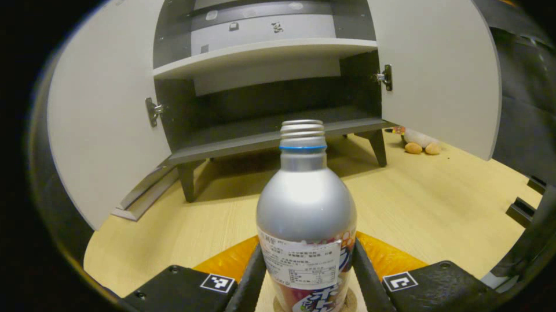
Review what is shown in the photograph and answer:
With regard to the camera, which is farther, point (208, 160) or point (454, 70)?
point (208, 160)

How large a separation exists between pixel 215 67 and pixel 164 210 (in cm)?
38.5

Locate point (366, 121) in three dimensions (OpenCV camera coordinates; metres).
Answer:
(0.166, -0.075, 0.315)

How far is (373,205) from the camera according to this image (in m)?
0.269

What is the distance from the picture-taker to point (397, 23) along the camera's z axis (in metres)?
0.182

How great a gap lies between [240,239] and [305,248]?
21.8 cm

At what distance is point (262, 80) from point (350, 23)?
1.027 ft

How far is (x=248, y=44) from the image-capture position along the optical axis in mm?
251

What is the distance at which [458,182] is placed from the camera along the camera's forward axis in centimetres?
23.9

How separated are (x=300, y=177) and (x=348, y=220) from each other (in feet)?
0.120

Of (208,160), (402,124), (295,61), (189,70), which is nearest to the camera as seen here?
(402,124)

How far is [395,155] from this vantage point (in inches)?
15.53

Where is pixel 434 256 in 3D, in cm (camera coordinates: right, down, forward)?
(19.3, 15.4, 13.9)

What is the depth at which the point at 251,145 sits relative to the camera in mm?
299

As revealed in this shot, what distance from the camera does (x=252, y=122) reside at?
1.441ft

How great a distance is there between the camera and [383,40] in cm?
23.8

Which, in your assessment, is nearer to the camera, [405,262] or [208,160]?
[405,262]
